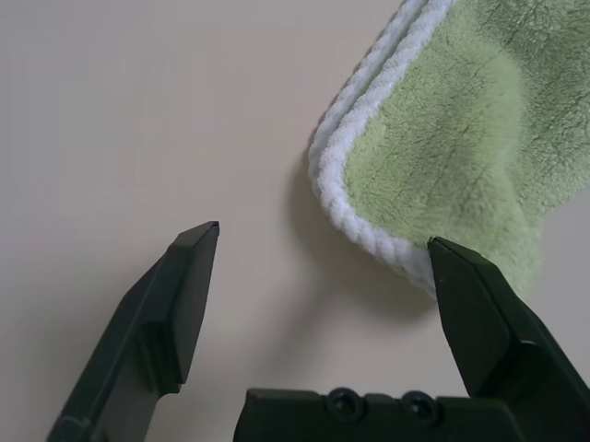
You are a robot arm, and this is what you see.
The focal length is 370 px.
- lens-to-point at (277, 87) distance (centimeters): 16
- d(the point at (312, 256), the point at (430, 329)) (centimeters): 7
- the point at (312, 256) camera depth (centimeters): 17
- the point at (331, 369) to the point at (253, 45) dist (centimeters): 16
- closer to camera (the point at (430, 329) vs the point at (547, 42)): point at (547, 42)
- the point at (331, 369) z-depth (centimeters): 18
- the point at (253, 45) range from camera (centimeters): 16
